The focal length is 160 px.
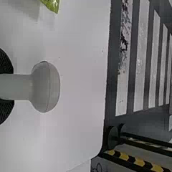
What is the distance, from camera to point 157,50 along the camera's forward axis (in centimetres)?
414.8

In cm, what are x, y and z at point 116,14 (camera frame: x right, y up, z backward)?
(41.2, 100.1, -223.3)

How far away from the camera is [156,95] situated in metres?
4.238

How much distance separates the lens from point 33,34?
0.916ft

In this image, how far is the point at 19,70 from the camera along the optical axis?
260 millimetres

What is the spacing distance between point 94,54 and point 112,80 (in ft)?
5.908

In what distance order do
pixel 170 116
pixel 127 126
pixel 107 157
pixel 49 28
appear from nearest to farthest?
pixel 49 28 → pixel 107 157 → pixel 127 126 → pixel 170 116

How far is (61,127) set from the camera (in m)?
0.357

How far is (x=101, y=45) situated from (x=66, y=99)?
210mm

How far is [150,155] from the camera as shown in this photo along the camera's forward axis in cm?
226.7

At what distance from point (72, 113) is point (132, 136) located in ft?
7.573

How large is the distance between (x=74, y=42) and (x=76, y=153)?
0.934 feet

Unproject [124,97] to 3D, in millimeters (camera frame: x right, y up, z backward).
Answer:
(593, -188, -2589)

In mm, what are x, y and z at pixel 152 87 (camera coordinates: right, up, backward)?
(1513, -41, -3877)

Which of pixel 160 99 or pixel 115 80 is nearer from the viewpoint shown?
pixel 115 80

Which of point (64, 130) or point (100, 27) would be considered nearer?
point (64, 130)

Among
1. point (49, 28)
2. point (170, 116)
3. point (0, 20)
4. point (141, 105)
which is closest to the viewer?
point (0, 20)

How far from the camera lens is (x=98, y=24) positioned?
0.462 metres

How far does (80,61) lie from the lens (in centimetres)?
40.3

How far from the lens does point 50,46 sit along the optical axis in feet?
1.042

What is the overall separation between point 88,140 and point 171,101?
6134mm

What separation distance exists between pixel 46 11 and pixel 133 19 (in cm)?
278.9

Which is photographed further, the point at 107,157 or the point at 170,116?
the point at 170,116
